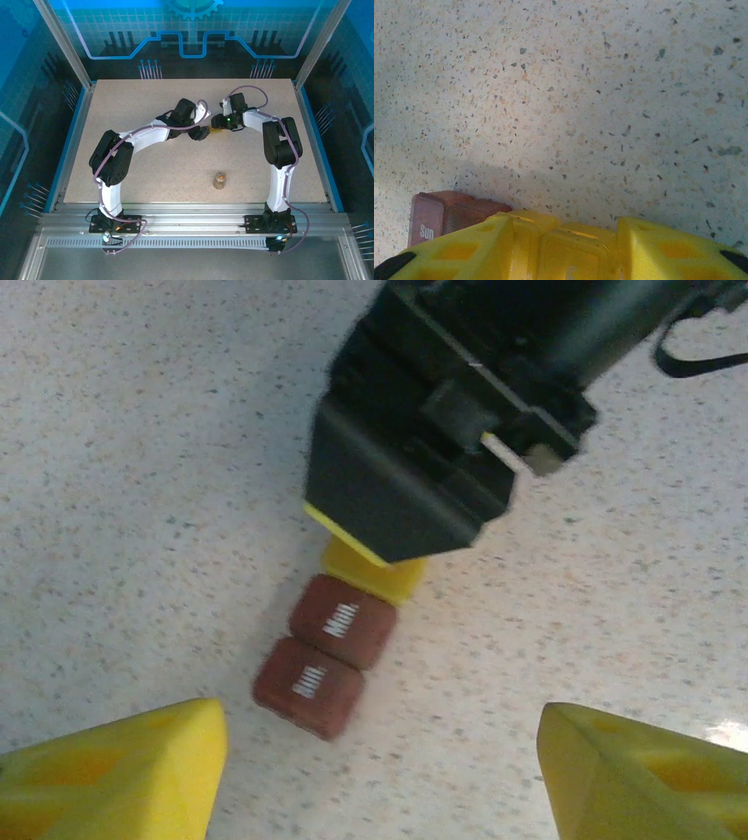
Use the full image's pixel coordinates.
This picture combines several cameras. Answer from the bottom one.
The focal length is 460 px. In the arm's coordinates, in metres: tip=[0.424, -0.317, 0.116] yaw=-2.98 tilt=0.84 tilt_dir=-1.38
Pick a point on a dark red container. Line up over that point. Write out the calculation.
Dark red container: at (330, 652)
Going straight down, the gripper lands at: (389, 731)
Gap right in the picture: about -0.022 m
Gap up in the picture: about 0.029 m
Picture right, in the arm's axes = (cos(yaw), sin(yaw)) = (cos(-2.98), sin(-2.98)) = (-0.987, -0.161)
Picture up, in the arm's axes = (-sin(yaw), cos(yaw)) = (0.161, -0.987)
Move = gap right * picture right + gap up * picture up = -0.022 * (-0.987, -0.161) + 0.029 * (0.161, -0.987) = (0.026, -0.025) m
Goal = tip + move = (0.424, -0.317) + (0.026, -0.025) = (0.450, -0.342) m
Length of the move = sqrt(0.026^2 + (-0.025)^2) = 0.036 m
Lined up before the move (within 0.02 m)? 0.036 >= 0.02, so no
